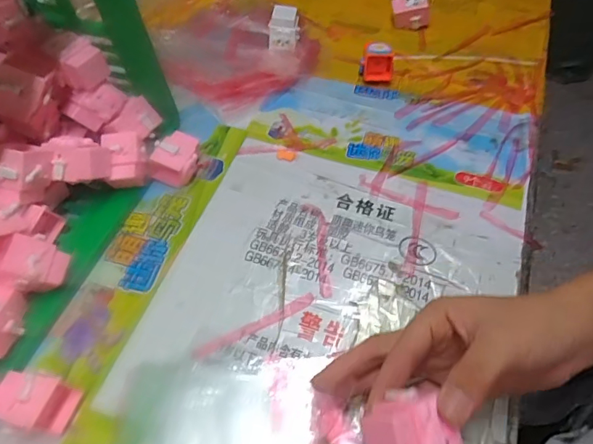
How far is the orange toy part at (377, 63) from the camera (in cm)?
56.5
